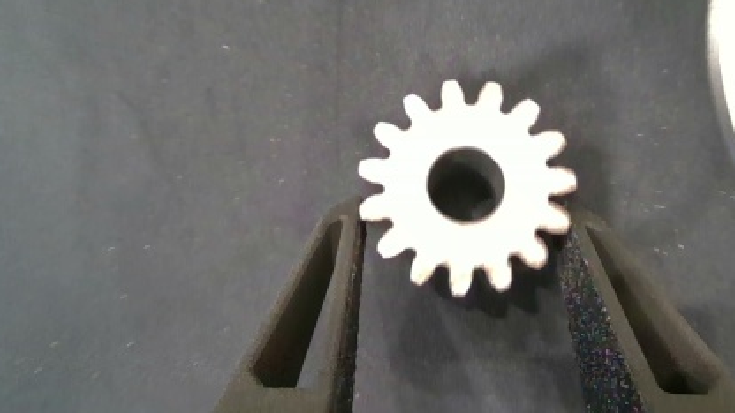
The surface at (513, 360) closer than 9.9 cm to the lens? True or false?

false

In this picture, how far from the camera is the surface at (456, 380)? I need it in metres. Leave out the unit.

0.145

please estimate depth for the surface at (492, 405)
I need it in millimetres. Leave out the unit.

145

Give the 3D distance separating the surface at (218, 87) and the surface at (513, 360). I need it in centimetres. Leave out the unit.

10.0

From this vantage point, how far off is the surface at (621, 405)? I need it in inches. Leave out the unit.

3.2

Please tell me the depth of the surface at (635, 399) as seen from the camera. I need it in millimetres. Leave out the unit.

74

